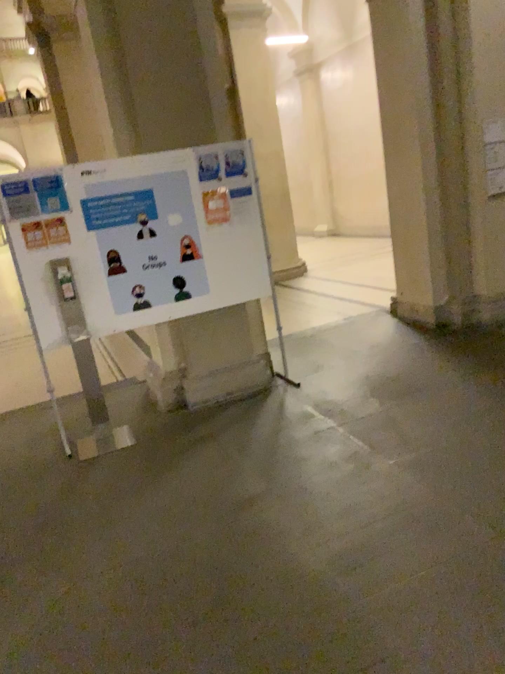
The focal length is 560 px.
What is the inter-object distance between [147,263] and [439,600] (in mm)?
2898

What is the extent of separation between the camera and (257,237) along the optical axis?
4410 millimetres

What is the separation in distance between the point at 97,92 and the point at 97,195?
2.83 feet

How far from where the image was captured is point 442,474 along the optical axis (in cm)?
290

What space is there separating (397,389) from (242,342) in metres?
1.29

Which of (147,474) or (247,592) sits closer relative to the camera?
(247,592)

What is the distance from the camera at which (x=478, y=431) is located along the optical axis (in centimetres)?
327

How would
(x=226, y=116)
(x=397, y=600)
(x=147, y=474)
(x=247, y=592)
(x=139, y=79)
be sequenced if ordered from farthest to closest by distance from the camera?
(x=226, y=116) → (x=139, y=79) → (x=147, y=474) → (x=247, y=592) → (x=397, y=600)

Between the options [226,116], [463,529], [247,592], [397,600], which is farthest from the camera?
[226,116]

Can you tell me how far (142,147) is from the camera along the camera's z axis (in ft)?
13.1

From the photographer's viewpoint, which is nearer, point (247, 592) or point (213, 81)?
point (247, 592)

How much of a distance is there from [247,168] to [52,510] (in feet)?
9.02

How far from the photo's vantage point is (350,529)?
8.45 ft

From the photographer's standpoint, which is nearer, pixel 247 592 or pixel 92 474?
pixel 247 592

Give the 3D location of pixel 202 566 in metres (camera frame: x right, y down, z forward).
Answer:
(-0.22, 1.06, 2.51)

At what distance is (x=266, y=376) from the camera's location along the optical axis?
466 centimetres

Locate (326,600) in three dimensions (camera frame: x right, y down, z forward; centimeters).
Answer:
(29, 105, 217)

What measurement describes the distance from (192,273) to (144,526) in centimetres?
198

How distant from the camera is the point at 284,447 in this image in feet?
11.5

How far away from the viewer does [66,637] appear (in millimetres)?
2217

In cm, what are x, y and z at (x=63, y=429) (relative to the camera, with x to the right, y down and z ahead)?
(-147, 78, 437)

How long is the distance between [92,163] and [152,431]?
76.9 inches

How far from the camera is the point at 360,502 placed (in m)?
2.76
